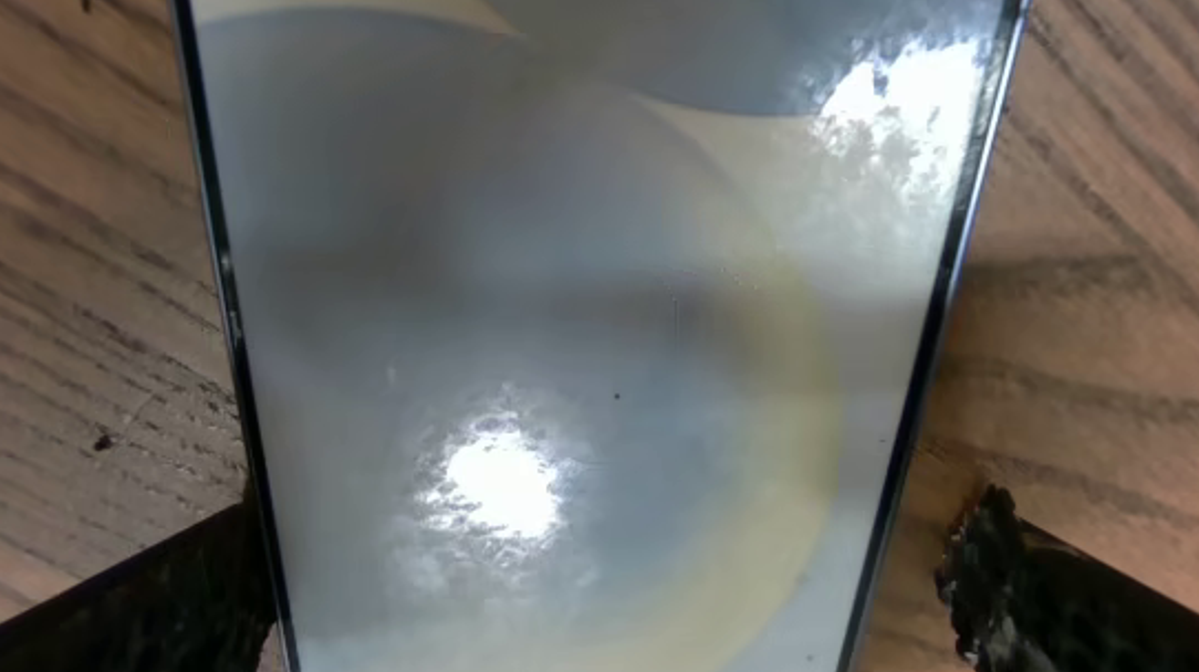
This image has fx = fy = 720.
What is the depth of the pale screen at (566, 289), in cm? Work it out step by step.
True size ≈ 8.4 cm
Endpoints: (222, 289), (954, 289)
Apparent size = 954 - 222 = 732 px
Depth = focal length * true size / apparent size = 720 * 8.4 / 732 = 8.3 cm
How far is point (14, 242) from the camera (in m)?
0.079
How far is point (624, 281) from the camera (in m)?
0.081
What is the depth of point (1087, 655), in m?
0.074
